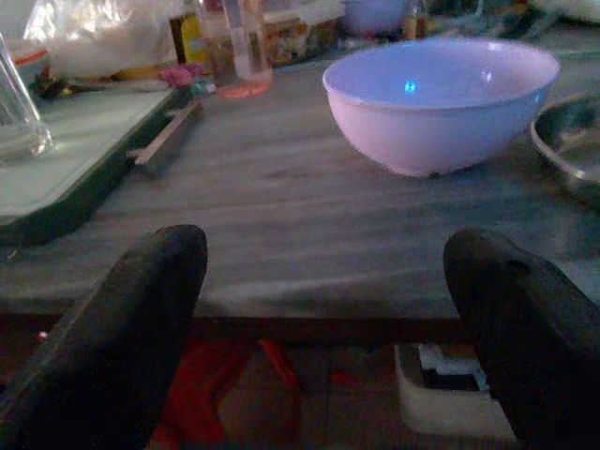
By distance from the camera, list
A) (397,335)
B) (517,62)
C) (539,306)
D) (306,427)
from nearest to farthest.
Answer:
(539,306) → (397,335) → (517,62) → (306,427)

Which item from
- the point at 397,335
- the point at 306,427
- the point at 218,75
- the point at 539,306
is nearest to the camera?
the point at 539,306

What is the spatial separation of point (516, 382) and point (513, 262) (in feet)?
0.07

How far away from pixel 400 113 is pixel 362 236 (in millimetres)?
65

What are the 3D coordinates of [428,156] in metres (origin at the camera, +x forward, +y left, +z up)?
(0.203, -0.067, 0.036)

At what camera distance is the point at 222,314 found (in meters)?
0.17

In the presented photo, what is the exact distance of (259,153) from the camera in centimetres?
29.9

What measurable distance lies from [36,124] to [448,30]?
502 mm

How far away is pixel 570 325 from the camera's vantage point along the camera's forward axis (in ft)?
0.20

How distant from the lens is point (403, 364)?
67.2cm

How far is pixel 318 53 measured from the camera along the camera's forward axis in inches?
20.22

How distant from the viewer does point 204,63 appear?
0.43 metres

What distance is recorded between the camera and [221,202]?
24.8 cm

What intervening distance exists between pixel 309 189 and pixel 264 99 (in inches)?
7.67

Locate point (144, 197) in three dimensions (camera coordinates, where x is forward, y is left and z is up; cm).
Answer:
(26.3, 10.9, 1.8)

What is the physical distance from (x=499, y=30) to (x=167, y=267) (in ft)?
1.83

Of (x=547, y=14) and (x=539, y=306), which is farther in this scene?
(x=547, y=14)

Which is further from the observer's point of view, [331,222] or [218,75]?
[218,75]

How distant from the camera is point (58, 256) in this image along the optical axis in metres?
0.22

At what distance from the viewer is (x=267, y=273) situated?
189 mm

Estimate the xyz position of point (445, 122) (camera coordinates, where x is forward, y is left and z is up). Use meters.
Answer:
(0.183, -0.069, 0.049)

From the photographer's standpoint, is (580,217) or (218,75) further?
(218,75)
